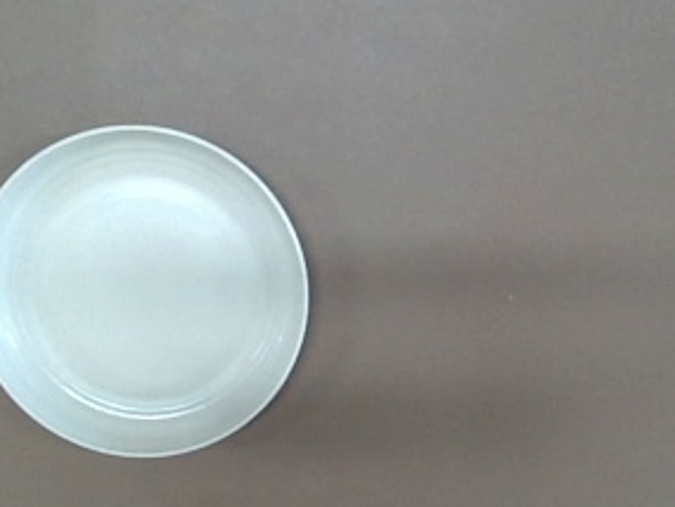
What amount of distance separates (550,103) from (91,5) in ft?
0.896

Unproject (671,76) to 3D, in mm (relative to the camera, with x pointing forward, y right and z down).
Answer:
(542, 195, -103)

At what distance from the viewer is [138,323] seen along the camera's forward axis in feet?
1.824

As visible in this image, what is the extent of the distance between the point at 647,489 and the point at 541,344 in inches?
4.68

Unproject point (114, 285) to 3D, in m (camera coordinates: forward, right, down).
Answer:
(0.553, -0.135, 0.020)

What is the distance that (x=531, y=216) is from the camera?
55.4 cm

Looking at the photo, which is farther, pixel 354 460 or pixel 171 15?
pixel 354 460

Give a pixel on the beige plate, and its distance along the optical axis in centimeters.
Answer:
(138, 292), 55.4 centimeters

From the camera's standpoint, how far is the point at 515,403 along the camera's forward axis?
1.872 ft

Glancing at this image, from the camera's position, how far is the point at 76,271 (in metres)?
0.551

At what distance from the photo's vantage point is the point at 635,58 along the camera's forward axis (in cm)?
54.0

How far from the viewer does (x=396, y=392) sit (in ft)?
1.866

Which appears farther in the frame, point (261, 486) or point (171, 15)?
point (261, 486)

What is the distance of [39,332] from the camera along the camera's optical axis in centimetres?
55.4

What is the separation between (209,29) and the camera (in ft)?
1.757

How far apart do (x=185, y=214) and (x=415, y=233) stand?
13.8 cm

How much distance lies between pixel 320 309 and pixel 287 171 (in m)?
0.086
